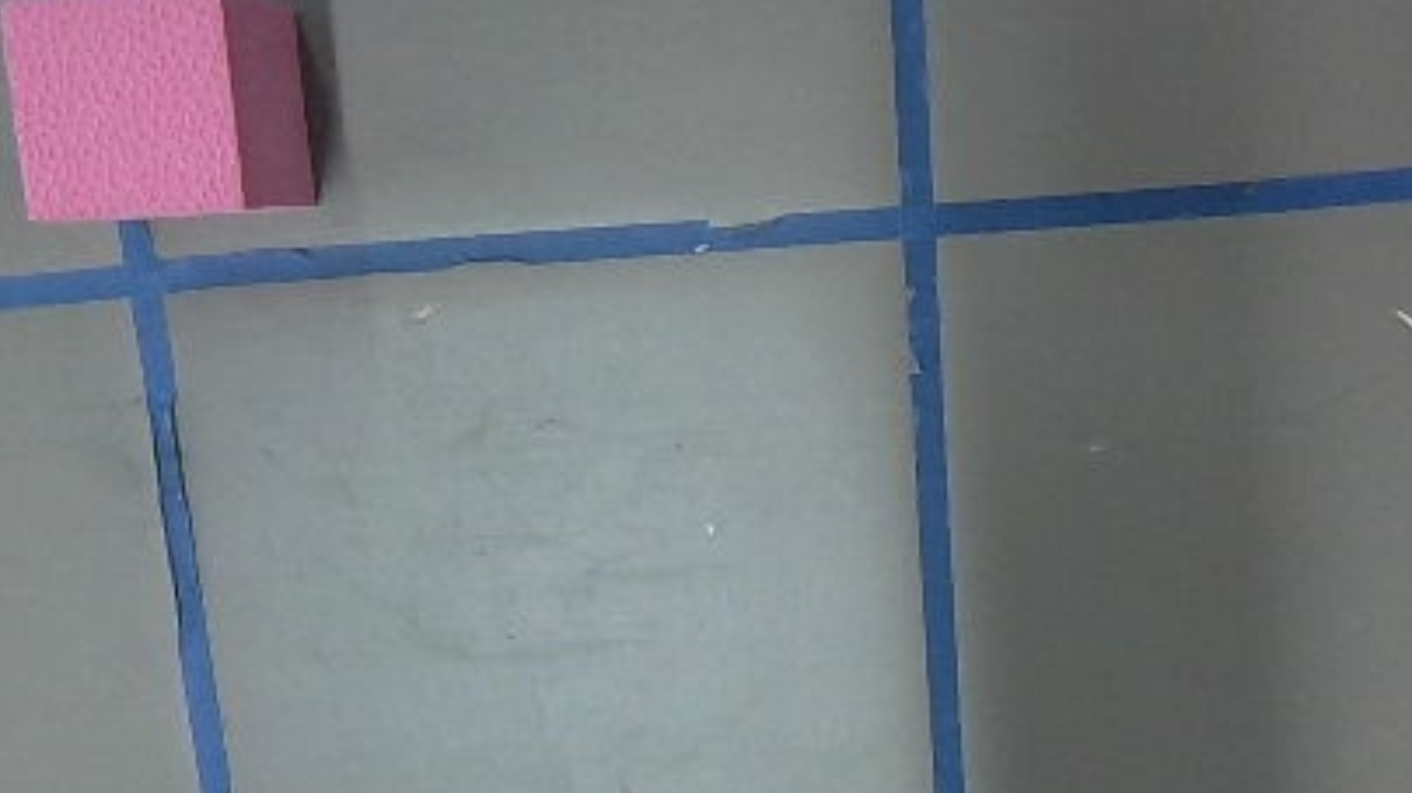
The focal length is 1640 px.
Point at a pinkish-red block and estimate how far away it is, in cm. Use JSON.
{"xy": [155, 96], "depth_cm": 43.6}
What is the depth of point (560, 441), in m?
0.51
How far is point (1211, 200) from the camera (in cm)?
49.4
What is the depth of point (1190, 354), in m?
0.50
